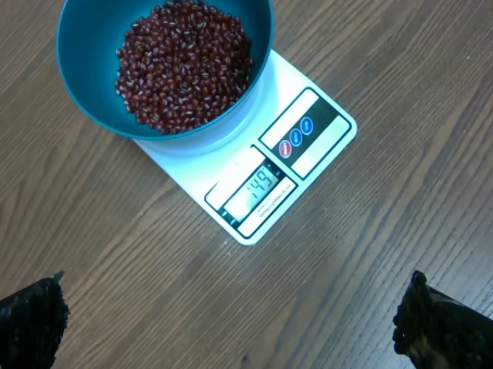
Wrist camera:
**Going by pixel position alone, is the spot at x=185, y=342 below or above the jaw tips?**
Below

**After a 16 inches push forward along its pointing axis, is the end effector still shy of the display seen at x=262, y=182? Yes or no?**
No

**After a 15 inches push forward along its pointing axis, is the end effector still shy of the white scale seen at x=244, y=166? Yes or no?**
No

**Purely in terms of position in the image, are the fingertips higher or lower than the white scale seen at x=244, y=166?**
Lower

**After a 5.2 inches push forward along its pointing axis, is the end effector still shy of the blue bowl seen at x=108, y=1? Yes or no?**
Yes

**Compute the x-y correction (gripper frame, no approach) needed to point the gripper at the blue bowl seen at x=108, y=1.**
Left by 4.4 inches and up by 2.9 inches

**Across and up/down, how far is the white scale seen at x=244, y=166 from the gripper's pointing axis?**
Right by 0.2 inches and down by 2.5 inches

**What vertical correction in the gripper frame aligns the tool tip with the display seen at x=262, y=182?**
Down by 3.0 inches

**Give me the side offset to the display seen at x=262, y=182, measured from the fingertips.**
Right by 0.9 inches

